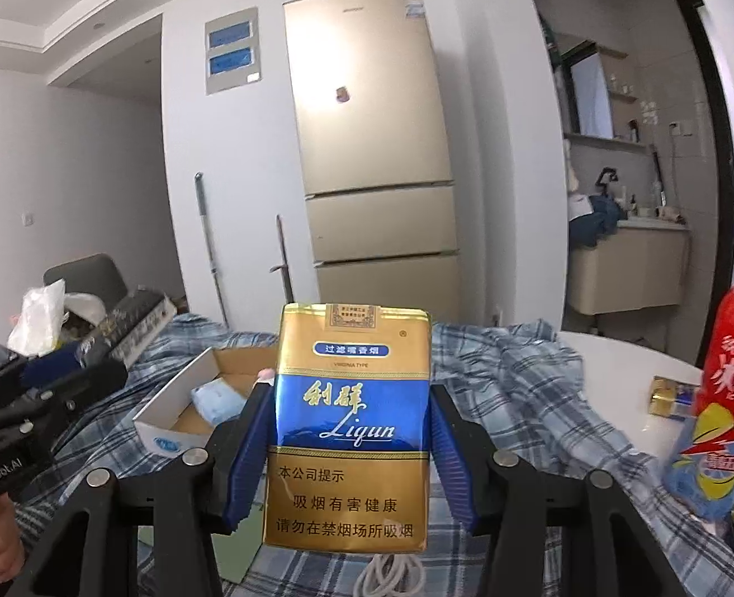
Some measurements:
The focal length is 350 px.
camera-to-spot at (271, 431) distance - 0.10 meters
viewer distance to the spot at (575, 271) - 1.31 meters
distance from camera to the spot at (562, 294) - 1.28 meters
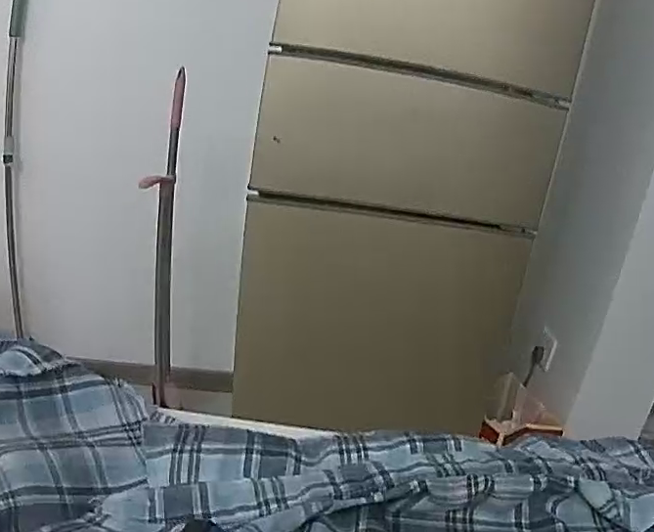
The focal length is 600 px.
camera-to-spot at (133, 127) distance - 1.44 meters
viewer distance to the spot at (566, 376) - 1.34 meters
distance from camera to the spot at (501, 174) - 1.01 meters
